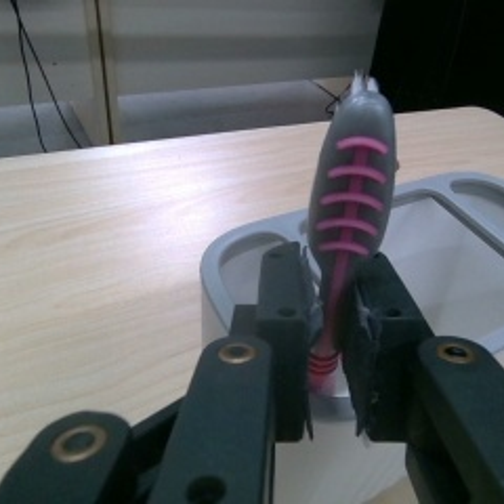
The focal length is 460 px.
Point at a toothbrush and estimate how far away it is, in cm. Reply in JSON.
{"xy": [349, 206], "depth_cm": 8.7}
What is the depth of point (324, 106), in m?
2.037
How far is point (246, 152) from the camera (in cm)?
42.2
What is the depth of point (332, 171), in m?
0.087
